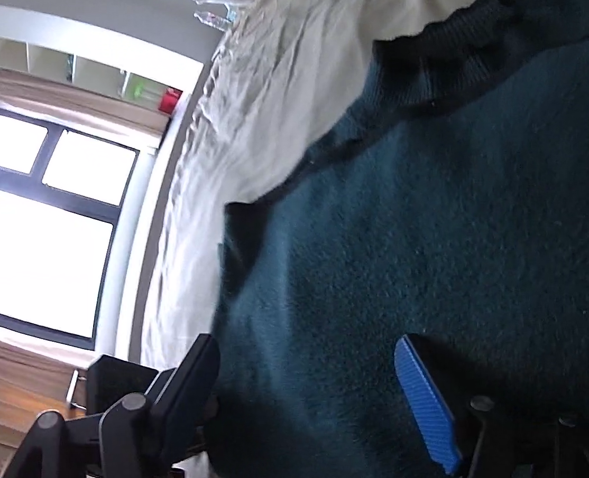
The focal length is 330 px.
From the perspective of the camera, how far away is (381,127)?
177 millimetres

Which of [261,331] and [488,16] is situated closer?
[488,16]

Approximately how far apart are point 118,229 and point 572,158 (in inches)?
98.17

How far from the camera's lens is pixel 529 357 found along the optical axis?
81 millimetres

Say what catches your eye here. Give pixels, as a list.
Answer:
- window (29, 225)

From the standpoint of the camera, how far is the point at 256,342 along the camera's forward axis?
229mm

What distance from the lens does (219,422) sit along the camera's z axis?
0.245m

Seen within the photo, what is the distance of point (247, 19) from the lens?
2.547 feet

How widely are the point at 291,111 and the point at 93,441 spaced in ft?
1.020

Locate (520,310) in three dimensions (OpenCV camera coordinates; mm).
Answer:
(77, 24, 89)

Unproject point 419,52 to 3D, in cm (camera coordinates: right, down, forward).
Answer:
(7.3, -11.2, 16.0)

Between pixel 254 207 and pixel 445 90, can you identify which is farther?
pixel 254 207

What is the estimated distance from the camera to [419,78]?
159mm

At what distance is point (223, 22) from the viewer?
1.491 meters

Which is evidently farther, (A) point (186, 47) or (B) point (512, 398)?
(A) point (186, 47)

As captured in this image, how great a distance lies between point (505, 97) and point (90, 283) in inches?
98.45

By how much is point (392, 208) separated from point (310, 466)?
0.478ft

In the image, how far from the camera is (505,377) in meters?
0.085
